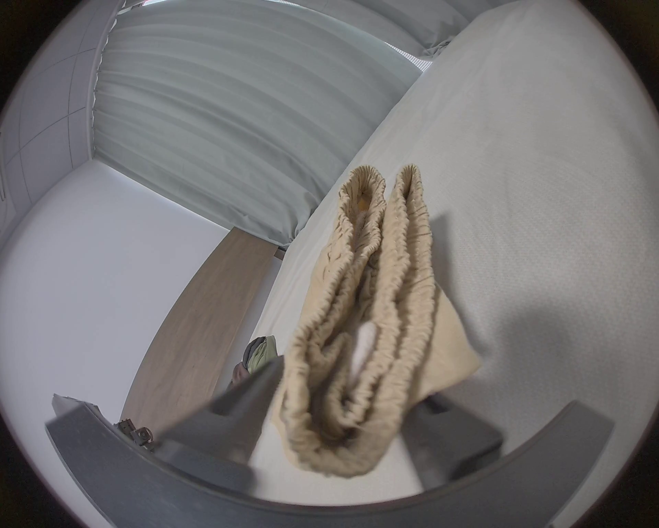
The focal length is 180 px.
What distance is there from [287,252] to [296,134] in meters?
0.789

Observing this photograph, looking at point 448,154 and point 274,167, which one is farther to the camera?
point 274,167

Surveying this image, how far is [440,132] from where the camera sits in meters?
0.192

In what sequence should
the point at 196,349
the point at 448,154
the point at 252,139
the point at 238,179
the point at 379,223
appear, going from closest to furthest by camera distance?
the point at 379,223
the point at 448,154
the point at 196,349
the point at 252,139
the point at 238,179

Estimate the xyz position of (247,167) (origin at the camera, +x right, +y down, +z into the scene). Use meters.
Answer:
(-0.512, -0.610, 0.977)

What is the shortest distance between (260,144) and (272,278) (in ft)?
2.809

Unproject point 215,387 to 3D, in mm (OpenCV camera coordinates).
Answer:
(-547, 591, 657)

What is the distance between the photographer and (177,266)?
928 mm

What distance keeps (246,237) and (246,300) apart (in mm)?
515

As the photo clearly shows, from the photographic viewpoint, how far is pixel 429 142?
0.209 meters

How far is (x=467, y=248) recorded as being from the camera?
103mm

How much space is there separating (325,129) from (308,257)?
2.379ft

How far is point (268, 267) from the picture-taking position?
4.034 feet

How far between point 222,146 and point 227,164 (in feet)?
0.394

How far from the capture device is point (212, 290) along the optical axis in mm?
938

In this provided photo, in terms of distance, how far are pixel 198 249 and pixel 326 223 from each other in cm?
104.1

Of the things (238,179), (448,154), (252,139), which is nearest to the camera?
(448,154)

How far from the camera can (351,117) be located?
0.740 meters

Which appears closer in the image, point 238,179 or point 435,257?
point 435,257

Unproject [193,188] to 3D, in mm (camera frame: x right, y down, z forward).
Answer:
(-1033, -575, 1086)

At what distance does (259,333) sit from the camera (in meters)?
0.680

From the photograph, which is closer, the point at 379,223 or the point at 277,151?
the point at 379,223

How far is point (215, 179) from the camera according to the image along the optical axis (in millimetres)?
1036
